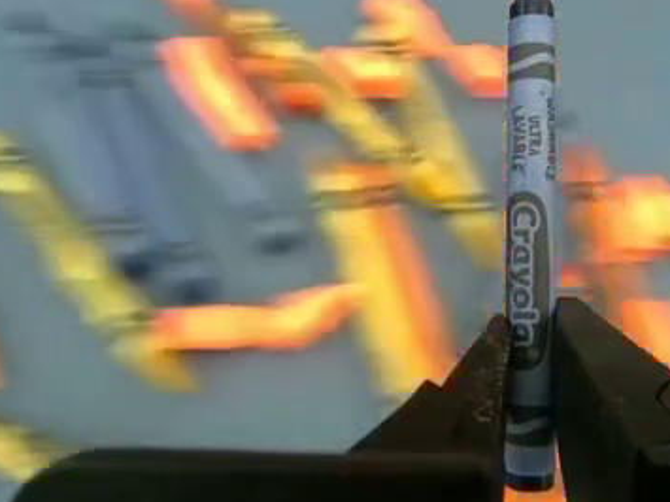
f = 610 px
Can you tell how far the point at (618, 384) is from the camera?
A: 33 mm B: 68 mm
B
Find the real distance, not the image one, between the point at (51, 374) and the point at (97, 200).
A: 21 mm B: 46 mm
B
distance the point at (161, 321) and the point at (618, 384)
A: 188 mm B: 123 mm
B
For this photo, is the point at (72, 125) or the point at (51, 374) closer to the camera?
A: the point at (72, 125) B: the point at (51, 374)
B
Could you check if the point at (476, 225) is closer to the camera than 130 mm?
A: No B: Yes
A
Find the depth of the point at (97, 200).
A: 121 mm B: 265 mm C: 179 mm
C
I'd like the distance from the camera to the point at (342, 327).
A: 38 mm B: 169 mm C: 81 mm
B
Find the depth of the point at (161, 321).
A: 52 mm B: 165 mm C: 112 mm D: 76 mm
B
